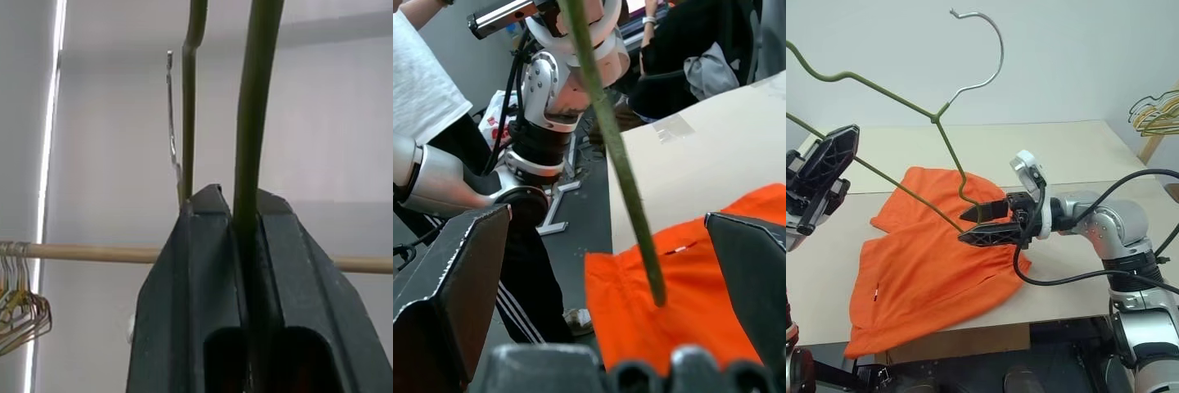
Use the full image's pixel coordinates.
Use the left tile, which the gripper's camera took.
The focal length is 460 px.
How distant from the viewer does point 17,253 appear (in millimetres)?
838

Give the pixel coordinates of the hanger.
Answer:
(262, 72)

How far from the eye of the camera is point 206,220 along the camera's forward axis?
7.5 cm

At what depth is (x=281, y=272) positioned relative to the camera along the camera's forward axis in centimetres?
6.7

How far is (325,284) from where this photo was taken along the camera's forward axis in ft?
0.220

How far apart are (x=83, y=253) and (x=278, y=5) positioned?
2.678ft

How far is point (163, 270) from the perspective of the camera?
0.070 metres

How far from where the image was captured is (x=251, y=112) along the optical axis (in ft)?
0.233

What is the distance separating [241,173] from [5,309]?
2.749 ft

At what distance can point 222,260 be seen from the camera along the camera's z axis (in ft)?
0.226

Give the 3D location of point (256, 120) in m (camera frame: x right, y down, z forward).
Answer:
(0.009, -0.012, 0.072)

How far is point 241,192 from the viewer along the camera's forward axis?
7.7 cm

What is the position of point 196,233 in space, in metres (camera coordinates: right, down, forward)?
(0.000, 0.006, 0.073)
